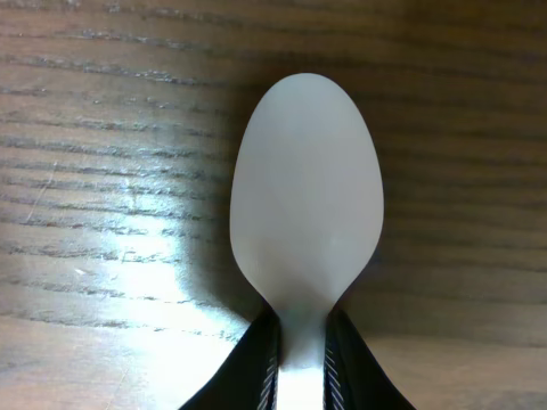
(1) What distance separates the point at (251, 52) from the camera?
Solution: 2.9 inches.
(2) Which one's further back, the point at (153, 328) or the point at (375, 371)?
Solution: The point at (153, 328).
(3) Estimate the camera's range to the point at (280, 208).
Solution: 3.2 inches.
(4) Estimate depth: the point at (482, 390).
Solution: 4.1 inches.
